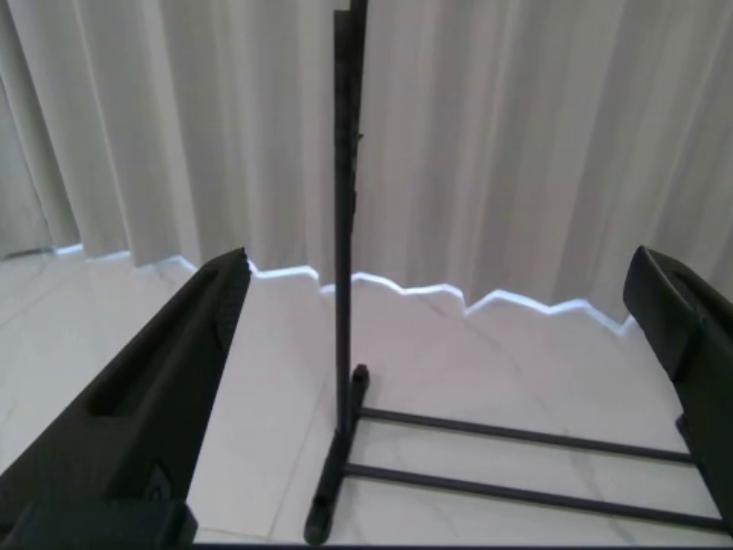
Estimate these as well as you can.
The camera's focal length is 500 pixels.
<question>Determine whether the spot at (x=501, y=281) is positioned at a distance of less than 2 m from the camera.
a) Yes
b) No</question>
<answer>a</answer>
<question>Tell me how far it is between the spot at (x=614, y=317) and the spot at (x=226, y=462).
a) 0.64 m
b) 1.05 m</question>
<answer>b</answer>
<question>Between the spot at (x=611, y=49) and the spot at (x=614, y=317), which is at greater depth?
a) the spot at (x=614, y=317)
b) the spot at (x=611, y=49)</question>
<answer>a</answer>
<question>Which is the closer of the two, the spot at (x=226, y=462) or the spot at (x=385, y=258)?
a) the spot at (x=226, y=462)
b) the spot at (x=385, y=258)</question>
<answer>a</answer>
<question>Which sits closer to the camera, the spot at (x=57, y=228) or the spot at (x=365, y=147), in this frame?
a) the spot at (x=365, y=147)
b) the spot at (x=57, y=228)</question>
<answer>a</answer>
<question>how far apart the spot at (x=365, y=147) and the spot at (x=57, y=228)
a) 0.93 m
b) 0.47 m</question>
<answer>a</answer>
